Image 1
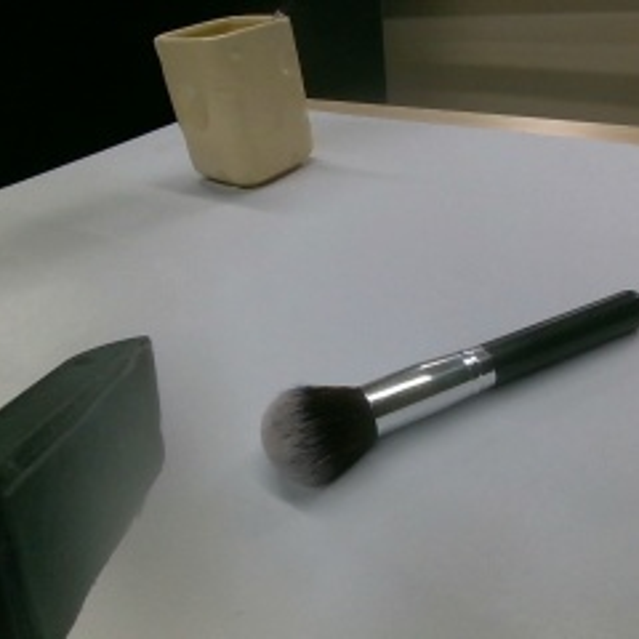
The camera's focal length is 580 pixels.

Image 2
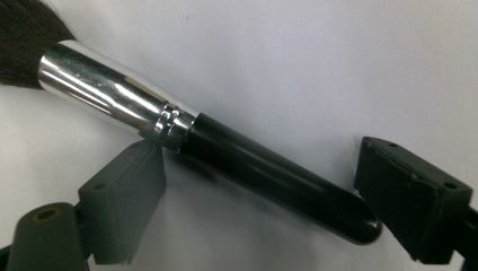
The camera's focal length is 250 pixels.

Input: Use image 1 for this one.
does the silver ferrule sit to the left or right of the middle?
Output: right
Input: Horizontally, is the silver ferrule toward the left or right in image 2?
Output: left
